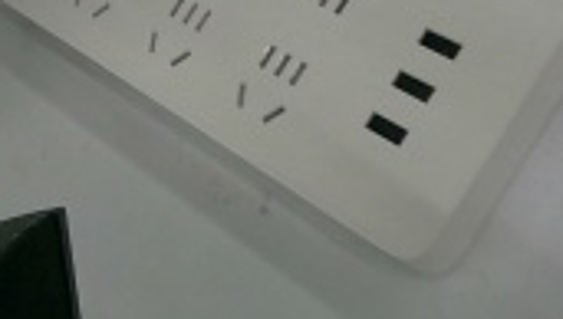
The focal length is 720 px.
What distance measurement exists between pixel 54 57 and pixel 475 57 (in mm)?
183

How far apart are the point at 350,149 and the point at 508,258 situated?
56 millimetres

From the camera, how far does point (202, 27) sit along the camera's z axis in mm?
236

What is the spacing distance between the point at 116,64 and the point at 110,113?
0.122ft

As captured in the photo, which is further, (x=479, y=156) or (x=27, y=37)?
(x=27, y=37)

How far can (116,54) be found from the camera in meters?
0.250

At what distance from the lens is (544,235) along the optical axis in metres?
0.199

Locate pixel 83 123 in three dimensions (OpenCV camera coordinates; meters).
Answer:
(-0.076, -0.014, 0.286)

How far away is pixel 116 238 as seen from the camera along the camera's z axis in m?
0.263

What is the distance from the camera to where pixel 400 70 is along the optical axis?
0.660 ft

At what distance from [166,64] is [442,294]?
0.115 m

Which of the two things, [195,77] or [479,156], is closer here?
[479,156]

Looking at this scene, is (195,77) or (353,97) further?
(195,77)

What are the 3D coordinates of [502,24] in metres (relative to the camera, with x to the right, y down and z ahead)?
(0.060, -0.037, 0.192)

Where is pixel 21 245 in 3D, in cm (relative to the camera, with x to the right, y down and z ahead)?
(-3.0, 1.0, 8.5)

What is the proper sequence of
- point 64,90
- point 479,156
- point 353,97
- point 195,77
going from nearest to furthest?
point 479,156 < point 353,97 < point 195,77 < point 64,90

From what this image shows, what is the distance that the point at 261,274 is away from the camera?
0.234 m

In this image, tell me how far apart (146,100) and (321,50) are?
0.289 ft

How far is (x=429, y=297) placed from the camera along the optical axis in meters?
0.208

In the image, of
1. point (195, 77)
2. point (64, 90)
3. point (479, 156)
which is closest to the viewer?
point (479, 156)

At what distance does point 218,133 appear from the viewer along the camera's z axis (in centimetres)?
22.2

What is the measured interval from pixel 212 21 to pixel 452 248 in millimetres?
106

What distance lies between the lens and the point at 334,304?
0.221 metres
